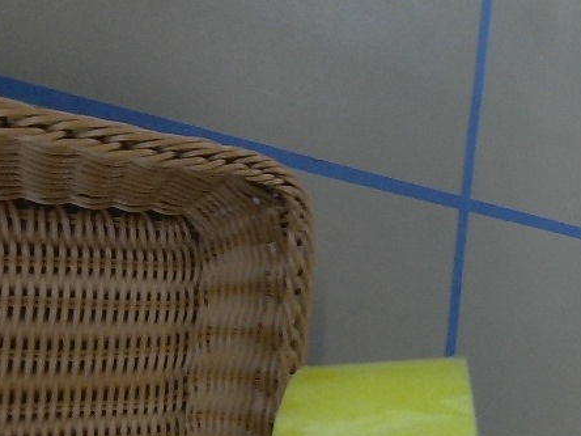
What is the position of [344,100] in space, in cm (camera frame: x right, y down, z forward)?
(3.6, -7.7, 40.2)

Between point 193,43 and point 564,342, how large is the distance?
387 mm

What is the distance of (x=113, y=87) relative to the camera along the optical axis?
33.2 centimetres

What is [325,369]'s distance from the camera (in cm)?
17.1

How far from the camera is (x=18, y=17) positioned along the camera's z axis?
1.022 ft

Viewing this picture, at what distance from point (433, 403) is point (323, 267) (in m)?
0.24

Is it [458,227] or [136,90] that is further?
[458,227]

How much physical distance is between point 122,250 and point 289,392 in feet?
0.56

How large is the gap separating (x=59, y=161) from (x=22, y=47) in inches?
3.42

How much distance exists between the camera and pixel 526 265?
0.48 metres

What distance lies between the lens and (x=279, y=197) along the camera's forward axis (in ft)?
0.97

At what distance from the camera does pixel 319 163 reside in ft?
1.28

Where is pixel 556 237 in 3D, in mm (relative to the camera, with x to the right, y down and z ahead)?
(226, 17, 503)

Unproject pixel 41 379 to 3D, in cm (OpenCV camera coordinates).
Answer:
(-11.6, 7.5, 28.9)

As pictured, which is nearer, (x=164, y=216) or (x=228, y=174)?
(x=228, y=174)

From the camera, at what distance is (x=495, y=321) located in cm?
46.6

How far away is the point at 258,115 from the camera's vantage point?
0.37 meters

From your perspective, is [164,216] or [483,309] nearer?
[164,216]

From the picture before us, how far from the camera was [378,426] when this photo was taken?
14.4 cm

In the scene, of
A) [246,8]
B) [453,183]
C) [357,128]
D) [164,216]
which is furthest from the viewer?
[453,183]

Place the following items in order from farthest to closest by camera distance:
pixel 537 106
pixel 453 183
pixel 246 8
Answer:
pixel 537 106 → pixel 453 183 → pixel 246 8

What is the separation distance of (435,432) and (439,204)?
315 mm

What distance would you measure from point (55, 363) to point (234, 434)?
93 millimetres
